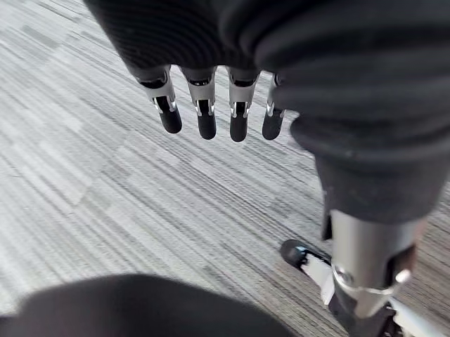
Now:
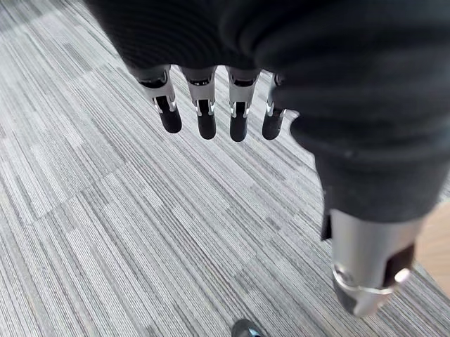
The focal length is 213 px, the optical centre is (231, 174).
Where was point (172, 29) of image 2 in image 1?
on the gripper
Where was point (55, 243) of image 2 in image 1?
[99, 222]
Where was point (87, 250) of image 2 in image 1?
[129, 220]
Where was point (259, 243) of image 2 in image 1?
[286, 169]
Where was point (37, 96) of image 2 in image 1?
[21, 93]
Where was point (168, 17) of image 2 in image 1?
on the gripper
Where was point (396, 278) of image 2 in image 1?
on the gripper
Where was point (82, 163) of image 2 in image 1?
[91, 144]
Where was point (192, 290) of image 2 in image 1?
[233, 228]
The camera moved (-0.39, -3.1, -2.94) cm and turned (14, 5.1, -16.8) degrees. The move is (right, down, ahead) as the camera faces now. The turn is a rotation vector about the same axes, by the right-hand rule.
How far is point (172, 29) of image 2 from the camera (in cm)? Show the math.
Same point in image 1: it moves with the camera, so can't triangulate
Depth by eye ≈ 6.2 cm
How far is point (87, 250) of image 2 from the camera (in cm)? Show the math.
Same point in image 1: (129, 220)
Lens distortion: small
Without the rotation = (129, 220) rotated by (-14, -5.1, 16.8) degrees = (78, 242)
Disparity in x = 78 - 87 = -9 px, too small to triangulate
Depth by eye ≈ 55.8 cm
